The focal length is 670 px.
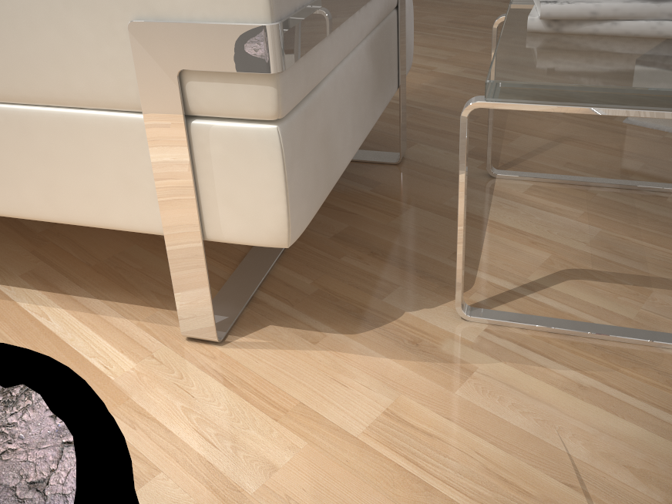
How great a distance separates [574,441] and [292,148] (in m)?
0.52

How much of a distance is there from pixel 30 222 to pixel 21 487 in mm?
1103

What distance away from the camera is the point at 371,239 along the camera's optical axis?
132 centimetres

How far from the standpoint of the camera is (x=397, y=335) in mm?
1073

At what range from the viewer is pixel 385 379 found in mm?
996

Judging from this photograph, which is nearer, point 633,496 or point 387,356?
point 633,496

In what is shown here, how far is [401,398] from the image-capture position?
3.16 feet

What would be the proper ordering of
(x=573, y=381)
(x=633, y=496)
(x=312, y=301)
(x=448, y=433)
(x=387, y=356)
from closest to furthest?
(x=633, y=496) → (x=448, y=433) → (x=573, y=381) → (x=387, y=356) → (x=312, y=301)

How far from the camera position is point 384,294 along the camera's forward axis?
3.82 ft

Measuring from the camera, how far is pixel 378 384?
3.24ft

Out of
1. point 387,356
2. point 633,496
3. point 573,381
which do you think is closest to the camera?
point 633,496

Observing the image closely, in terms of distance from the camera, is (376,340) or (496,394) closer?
(496,394)

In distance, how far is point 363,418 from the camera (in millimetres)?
938

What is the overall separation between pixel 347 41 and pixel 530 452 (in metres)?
0.66

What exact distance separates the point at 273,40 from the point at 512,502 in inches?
23.8

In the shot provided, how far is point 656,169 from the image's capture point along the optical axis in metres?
1.51

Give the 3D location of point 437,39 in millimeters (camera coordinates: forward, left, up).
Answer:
(2562, -399, 832)

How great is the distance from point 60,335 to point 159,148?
40cm

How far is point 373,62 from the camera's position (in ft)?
4.10

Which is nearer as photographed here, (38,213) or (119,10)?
(119,10)

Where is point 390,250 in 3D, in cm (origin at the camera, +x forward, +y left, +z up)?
(128, -10, 0)

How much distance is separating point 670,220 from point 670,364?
0.44 metres

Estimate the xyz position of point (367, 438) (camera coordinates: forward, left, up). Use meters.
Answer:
(0.91, -0.04, -0.23)
